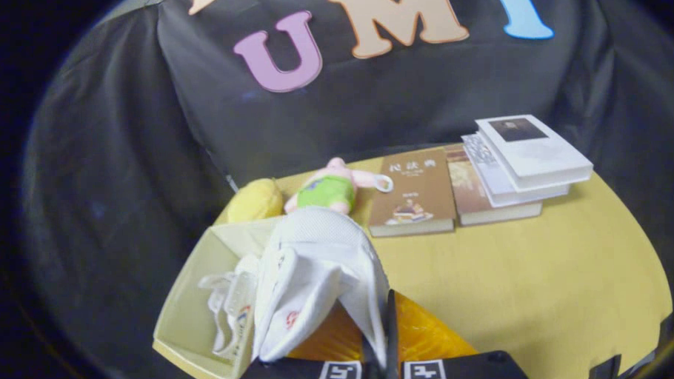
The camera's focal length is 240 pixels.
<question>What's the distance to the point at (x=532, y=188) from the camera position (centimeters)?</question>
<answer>32.1</answer>
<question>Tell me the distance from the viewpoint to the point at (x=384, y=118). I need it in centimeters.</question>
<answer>78.7</answer>
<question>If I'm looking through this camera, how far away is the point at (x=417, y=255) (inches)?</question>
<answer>15.7</answer>
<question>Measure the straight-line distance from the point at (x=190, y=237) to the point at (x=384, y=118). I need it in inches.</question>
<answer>36.4</answer>
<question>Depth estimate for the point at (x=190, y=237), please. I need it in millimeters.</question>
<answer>871</answer>
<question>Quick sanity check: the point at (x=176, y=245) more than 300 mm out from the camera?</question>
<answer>yes</answer>
